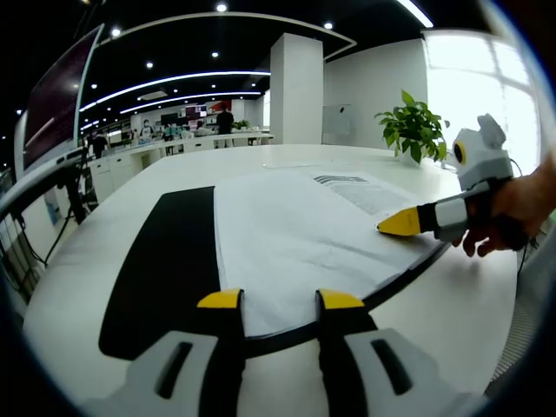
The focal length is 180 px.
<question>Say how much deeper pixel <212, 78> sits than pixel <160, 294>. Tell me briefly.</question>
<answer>It's 14.6 feet farther away.</answer>
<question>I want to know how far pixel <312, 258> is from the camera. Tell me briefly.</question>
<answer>Maybe 0.5 feet.</answer>
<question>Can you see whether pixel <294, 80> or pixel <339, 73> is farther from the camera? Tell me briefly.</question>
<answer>Pixel <339, 73> is further.</answer>
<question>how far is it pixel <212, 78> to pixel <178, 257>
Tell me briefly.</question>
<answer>~21.2 feet</answer>
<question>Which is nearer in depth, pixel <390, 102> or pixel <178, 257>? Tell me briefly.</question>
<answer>Looks like pixel <178, 257>.</answer>
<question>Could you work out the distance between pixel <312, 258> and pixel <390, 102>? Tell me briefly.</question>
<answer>Straight line: 10.0 feet.</answer>
